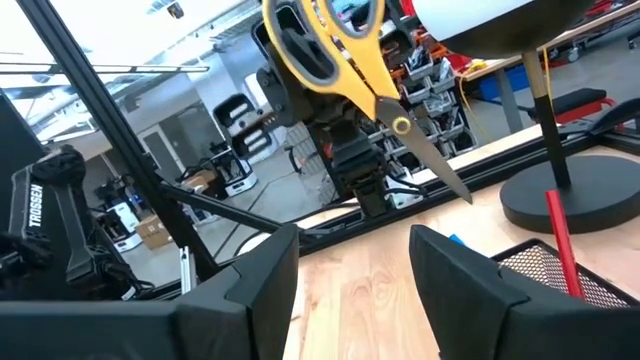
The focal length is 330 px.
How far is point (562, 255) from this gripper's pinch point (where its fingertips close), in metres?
0.18

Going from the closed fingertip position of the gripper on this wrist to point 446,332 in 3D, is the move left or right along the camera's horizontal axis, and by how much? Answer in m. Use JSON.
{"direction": "right", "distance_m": 0.021}

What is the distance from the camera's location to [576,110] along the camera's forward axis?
2.11 m

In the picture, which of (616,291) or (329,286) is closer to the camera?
(616,291)

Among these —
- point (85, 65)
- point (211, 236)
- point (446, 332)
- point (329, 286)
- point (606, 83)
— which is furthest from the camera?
point (211, 236)

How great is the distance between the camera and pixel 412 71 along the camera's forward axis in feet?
6.45

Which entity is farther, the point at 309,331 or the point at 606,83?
the point at 606,83

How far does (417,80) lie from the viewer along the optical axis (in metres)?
1.99

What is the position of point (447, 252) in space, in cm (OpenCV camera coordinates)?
(3.2, 1.8, 8.1)

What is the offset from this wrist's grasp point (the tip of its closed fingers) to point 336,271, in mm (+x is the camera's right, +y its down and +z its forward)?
(14, 125, 406)

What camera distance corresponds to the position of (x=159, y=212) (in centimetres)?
60.0

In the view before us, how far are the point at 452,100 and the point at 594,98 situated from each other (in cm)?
88.7

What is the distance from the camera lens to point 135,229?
15.248 feet

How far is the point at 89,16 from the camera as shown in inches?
144.32

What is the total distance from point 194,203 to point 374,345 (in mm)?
406

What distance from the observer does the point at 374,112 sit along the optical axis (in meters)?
0.21

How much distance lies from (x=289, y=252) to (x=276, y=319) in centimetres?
1.7

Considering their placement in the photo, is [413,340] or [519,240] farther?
[519,240]

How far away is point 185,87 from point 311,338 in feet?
17.11

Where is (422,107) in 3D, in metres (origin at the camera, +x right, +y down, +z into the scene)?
(0.656, -0.477, 2.084)

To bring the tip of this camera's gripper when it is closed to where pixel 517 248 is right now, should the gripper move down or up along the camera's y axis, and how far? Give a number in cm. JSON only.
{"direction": "down", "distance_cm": 3.2}

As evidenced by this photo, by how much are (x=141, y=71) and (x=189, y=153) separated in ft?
4.37

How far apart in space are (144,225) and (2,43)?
247.2cm

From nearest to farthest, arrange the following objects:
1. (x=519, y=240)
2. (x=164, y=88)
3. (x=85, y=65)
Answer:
(x=519, y=240)
(x=85, y=65)
(x=164, y=88)

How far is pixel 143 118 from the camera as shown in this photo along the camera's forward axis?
4859mm

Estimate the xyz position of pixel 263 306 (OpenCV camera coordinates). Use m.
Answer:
(-0.012, 0.025, 0.065)

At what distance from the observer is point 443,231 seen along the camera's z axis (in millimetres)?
485
